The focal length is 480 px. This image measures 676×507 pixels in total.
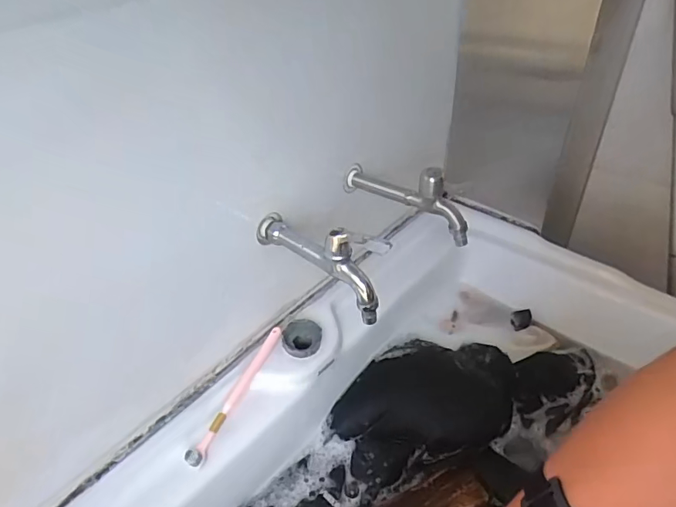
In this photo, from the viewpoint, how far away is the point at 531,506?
35.2 cm

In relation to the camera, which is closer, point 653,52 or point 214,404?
point 214,404

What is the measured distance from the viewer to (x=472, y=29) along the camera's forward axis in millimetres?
1113

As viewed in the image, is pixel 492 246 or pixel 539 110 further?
pixel 539 110

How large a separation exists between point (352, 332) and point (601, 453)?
14.42 inches

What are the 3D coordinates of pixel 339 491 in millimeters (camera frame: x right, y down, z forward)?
(2, 303, 612)

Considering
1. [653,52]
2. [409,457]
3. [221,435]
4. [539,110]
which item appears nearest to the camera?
[221,435]

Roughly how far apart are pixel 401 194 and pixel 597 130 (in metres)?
0.49

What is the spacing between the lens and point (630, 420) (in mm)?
329

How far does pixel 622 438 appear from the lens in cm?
32.8

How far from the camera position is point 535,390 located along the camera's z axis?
70.2 centimetres

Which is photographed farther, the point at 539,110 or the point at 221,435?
the point at 539,110

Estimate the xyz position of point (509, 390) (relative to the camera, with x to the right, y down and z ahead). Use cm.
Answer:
(24.9, 19.8, 70.1)

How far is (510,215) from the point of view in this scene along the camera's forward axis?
834mm

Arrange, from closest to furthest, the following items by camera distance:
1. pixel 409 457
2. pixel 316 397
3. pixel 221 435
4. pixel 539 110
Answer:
pixel 221 435
pixel 409 457
pixel 316 397
pixel 539 110

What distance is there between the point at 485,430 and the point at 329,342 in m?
0.25

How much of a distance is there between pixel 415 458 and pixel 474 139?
3.007ft

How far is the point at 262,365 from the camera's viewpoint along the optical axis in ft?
1.98

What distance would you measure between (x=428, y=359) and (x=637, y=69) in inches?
23.47

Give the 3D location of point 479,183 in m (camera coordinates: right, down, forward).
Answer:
(0.412, -0.204, 1.408)

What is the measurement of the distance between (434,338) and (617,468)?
1.440 feet

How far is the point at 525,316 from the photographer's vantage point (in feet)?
2.65

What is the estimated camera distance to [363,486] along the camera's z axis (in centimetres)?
61.0
